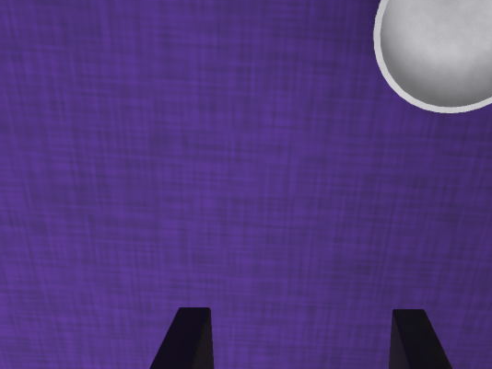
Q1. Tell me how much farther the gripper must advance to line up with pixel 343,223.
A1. Still 17.8 cm.

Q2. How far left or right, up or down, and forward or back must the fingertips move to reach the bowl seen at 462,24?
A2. 8.0 cm to the right, 6.6 cm up and 15.7 cm forward from the fingertips.

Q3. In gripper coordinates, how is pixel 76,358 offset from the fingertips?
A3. Head 16.3 cm to the left, 17.0 cm down and 19.4 cm forward.

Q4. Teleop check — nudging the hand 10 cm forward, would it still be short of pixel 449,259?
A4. Yes

